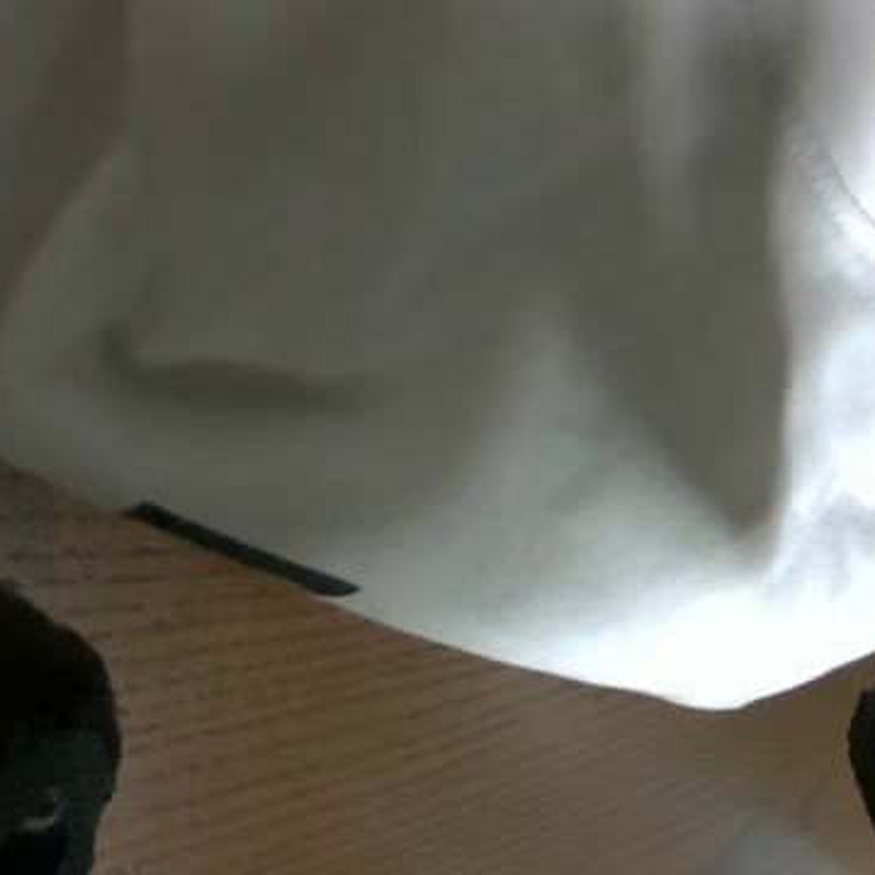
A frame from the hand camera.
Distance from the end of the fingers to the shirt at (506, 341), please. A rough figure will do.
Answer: Approximately 0.05 metres
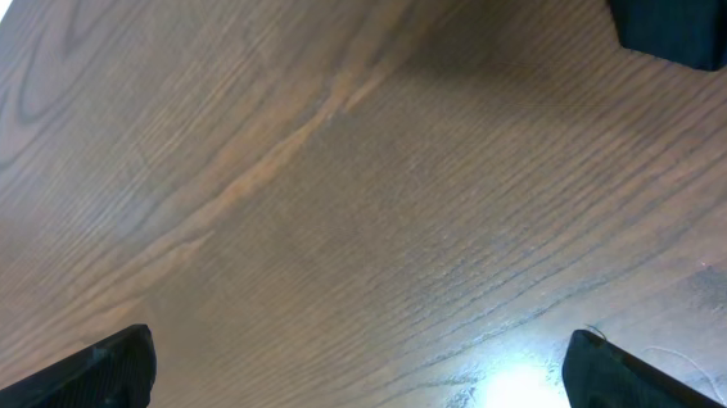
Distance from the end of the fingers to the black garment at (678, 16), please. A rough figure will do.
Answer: Approximately 0.21 metres
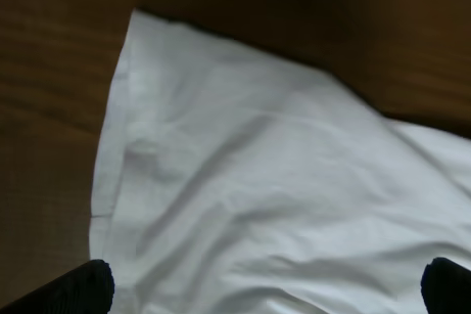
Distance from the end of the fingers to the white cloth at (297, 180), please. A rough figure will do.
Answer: Approximately 0.14 metres
